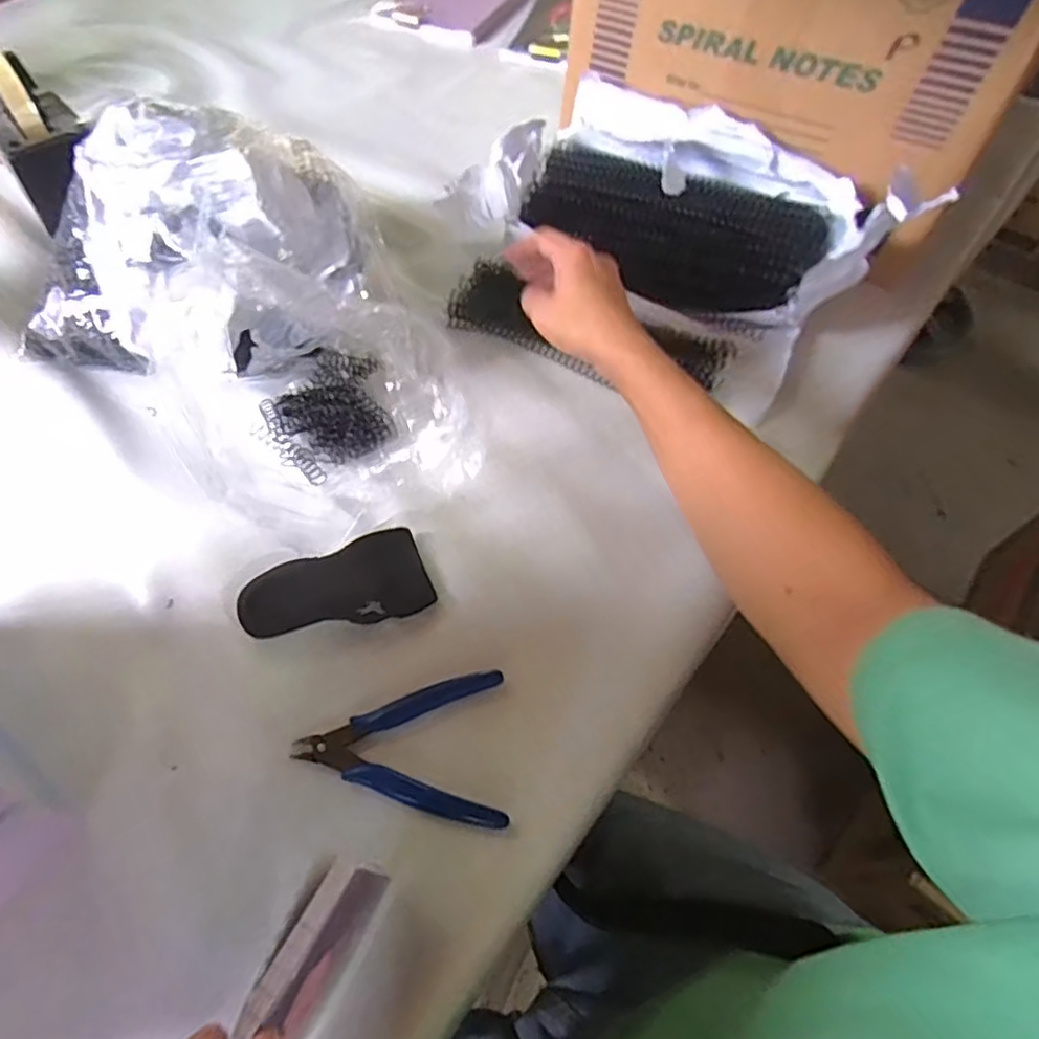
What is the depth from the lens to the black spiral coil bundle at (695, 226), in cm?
57.4
